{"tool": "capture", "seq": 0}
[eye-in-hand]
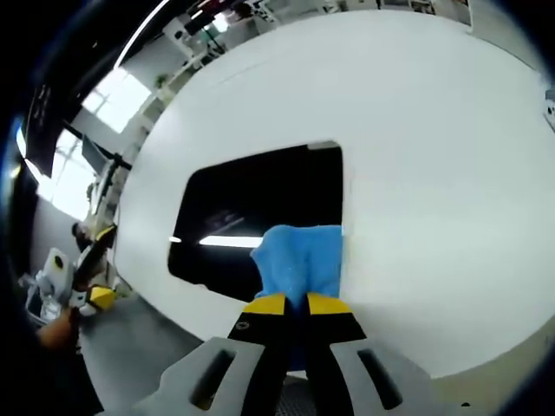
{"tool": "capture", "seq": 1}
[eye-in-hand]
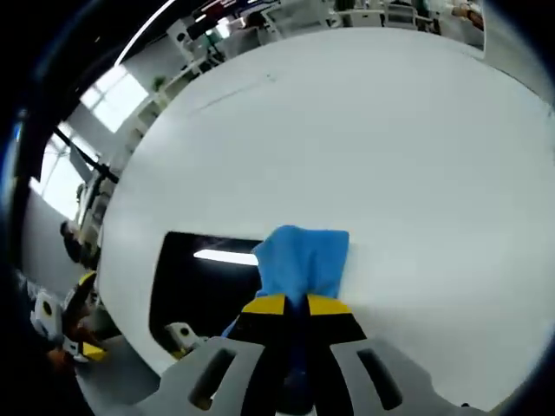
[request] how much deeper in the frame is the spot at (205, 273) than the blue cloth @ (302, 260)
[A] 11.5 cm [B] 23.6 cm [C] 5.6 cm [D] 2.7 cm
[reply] C
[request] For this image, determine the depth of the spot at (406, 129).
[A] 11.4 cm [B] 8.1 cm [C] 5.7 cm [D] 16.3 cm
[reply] D
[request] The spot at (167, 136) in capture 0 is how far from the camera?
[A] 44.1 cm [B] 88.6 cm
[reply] A
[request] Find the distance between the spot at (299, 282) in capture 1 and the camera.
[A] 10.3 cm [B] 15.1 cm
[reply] A
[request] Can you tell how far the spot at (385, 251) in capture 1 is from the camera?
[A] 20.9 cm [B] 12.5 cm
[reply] B
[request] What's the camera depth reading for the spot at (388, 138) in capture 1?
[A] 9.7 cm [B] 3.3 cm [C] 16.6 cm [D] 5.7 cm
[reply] C
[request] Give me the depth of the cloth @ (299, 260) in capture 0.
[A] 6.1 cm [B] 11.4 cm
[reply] B
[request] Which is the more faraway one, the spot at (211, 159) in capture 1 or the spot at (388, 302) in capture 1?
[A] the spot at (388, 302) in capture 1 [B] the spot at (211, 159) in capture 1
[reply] B
